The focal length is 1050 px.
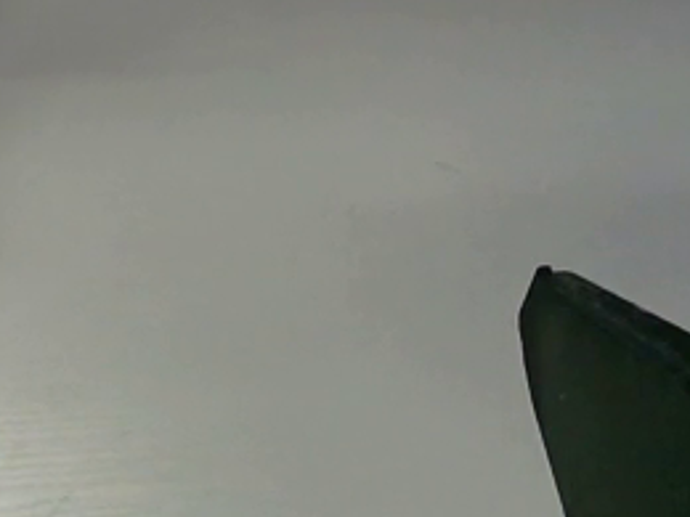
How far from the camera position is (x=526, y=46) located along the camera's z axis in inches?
22.97

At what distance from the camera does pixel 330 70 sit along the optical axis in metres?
0.57

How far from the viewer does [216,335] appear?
1.651 ft

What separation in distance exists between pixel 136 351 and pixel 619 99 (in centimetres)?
28.5

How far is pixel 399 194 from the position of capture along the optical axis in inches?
21.26

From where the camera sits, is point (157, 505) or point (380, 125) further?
point (380, 125)

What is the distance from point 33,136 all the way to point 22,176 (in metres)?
0.03

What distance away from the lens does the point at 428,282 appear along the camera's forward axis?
0.52 metres

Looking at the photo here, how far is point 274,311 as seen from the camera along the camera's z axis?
50.9 cm

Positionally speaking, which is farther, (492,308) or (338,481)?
(492,308)

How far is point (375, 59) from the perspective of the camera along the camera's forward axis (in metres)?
0.58

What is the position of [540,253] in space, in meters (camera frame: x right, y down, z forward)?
(0.093, -0.004, 0.529)

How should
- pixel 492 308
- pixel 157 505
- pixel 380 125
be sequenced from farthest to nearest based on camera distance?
1. pixel 380 125
2. pixel 492 308
3. pixel 157 505

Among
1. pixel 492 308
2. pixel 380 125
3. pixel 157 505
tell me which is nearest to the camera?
pixel 157 505

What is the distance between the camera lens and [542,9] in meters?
0.59

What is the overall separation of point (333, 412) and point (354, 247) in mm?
84

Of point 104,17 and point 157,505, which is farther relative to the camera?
point 104,17

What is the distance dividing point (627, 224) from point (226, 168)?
7.93 inches

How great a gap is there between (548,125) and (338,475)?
0.21m

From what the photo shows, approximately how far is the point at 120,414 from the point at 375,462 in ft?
0.39

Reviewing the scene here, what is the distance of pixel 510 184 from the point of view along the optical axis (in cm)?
54.5

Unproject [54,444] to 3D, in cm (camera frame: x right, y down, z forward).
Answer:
(-13.3, 8.5, 47.7)

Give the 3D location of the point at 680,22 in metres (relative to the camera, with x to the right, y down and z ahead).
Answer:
(0.184, -0.131, 0.594)
